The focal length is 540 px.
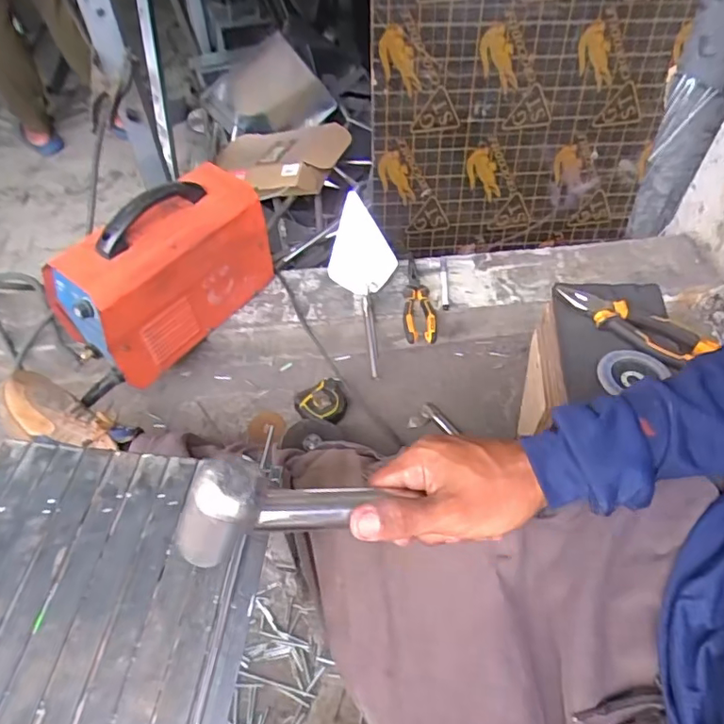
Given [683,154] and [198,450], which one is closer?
[198,450]

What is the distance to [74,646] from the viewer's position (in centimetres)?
38.1

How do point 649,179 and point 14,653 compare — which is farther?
point 649,179

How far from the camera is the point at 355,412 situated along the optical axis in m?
0.940

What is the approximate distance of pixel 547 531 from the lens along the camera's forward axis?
41.9cm

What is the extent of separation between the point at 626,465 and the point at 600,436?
0.073 feet

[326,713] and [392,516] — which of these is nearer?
[392,516]

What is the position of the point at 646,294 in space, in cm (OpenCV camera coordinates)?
(36.5, -8.7, 69.1)

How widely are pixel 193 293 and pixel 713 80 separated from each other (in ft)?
3.350

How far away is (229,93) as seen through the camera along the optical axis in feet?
5.037

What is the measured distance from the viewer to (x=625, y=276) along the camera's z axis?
1029 mm

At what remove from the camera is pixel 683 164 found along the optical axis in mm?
1089

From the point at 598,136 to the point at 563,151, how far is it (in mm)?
66

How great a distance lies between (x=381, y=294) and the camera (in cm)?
100.3

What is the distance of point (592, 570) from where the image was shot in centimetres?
38.5

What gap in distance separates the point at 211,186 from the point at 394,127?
347 mm

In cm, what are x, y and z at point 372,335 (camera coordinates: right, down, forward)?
(1.9, -4.8, 96.0)

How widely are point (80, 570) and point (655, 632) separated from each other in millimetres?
414

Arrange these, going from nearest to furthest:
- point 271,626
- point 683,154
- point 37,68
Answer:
1. point 271,626
2. point 683,154
3. point 37,68

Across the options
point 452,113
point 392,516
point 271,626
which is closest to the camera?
point 392,516

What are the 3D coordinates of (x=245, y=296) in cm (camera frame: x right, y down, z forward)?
(-20.8, -11.7, 96.0)

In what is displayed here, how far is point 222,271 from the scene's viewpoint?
34.30 inches

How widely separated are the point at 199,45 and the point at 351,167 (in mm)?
675
